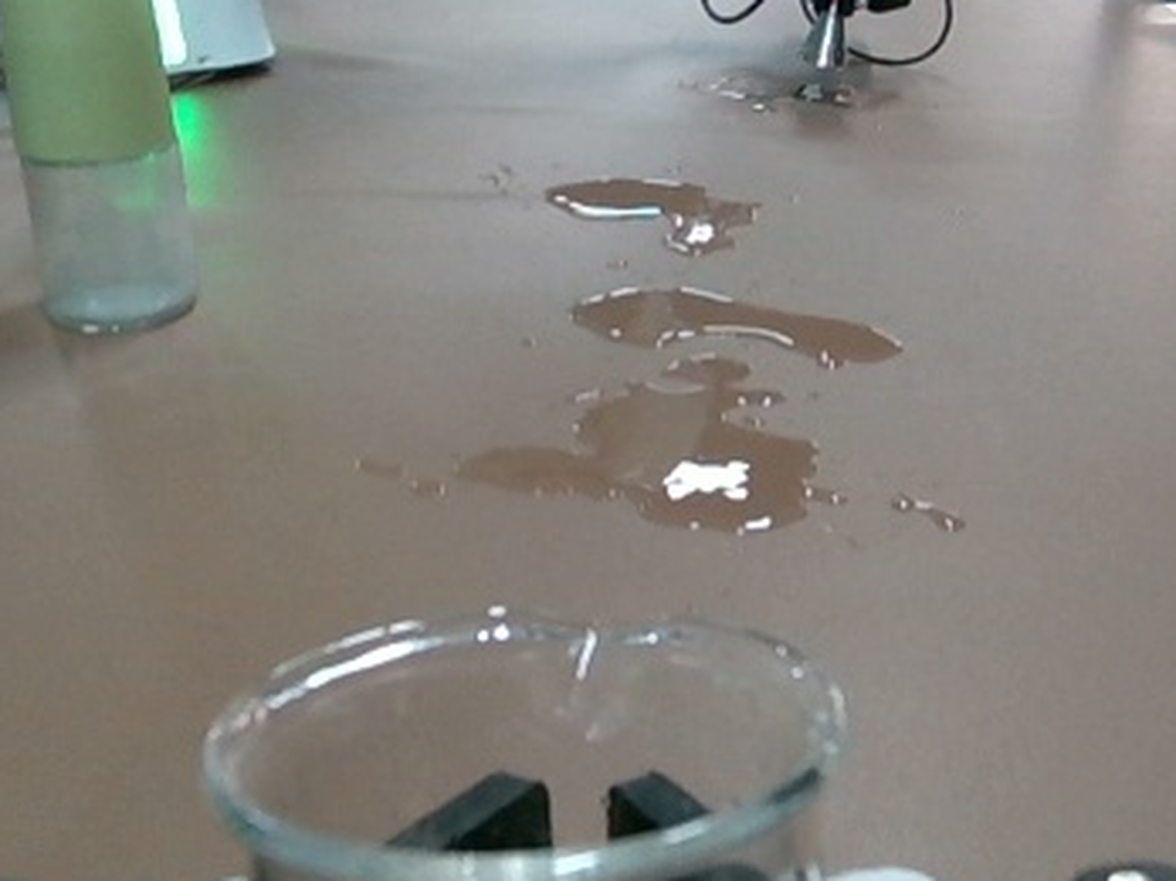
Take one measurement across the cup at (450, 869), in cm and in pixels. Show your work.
Real span: about 4.8 cm
Endpoints: (252, 869), (818, 869)
Span in the image = 818 - 252 = 566 px
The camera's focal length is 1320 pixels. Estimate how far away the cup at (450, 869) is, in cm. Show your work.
Depth = focal length * real span / span in the image = 1320 * 4.8 / 566 = 11.2 cm
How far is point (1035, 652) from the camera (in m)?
0.40
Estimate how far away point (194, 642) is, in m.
0.40
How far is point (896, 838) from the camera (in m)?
0.33
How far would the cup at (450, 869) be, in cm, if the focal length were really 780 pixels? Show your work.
Depth = focal length * real span / span in the image = 780 * 4.8 / 566 = 6.6 cm
